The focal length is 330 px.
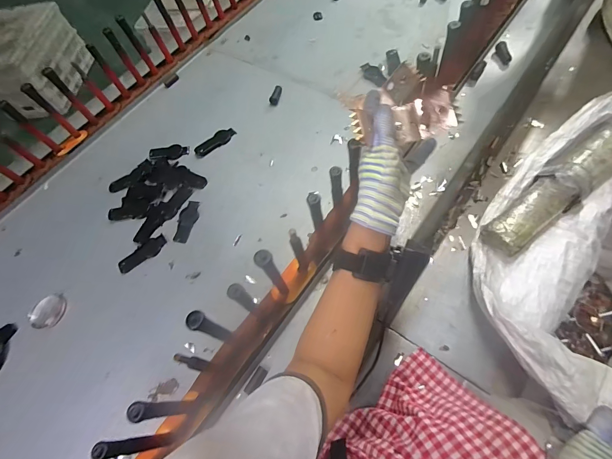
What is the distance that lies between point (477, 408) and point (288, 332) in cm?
34.2

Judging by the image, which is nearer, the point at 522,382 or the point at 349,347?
the point at 349,347

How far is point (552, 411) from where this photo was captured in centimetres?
50.8

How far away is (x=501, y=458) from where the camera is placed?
1.502 ft

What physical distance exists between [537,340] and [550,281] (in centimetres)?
18.9

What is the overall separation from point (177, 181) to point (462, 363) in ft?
2.206

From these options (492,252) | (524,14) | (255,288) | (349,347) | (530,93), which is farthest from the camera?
(530,93)

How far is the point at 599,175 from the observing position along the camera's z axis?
2.321 feet

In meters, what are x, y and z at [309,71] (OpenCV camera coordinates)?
(0.007, -0.378, 0.779)

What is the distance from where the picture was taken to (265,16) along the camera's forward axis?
911mm

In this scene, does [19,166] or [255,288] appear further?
[19,166]

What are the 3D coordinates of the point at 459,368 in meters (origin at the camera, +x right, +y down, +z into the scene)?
(0.289, 0.263, 0.617)

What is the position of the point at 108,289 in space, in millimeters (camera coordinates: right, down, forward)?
(-365, 112, 604)

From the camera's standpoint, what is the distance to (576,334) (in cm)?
109.3

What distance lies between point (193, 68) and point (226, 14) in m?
0.189

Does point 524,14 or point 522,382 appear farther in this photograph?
point 524,14

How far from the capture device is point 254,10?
3.038 feet

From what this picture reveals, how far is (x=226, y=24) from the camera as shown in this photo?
0.901 metres

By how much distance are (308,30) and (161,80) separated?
405 millimetres

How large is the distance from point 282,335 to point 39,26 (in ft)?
8.850

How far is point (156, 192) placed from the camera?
679 millimetres

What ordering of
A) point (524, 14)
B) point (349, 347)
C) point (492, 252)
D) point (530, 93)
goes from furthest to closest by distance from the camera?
point (530, 93) → point (524, 14) → point (492, 252) → point (349, 347)

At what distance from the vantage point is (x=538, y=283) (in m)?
0.644
